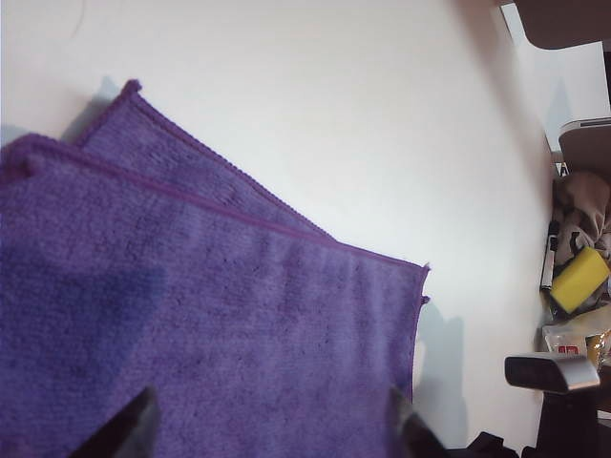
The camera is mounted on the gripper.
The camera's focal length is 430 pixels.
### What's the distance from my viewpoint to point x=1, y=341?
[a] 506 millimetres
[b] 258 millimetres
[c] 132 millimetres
c

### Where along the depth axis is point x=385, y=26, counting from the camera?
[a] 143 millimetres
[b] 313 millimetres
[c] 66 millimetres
b

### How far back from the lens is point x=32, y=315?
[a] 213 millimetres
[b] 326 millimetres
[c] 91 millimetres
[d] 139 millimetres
d

